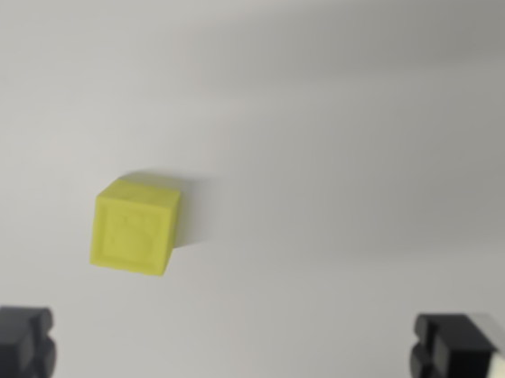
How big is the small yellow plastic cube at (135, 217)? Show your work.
Actual size ≈ 6.8 cm
Edge pixels: (126, 268), (141, 184)
Size in the image = √((141 - 126)² + (268 - 184)²) = 85 px
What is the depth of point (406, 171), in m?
0.365
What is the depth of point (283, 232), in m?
0.382
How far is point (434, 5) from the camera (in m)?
0.330
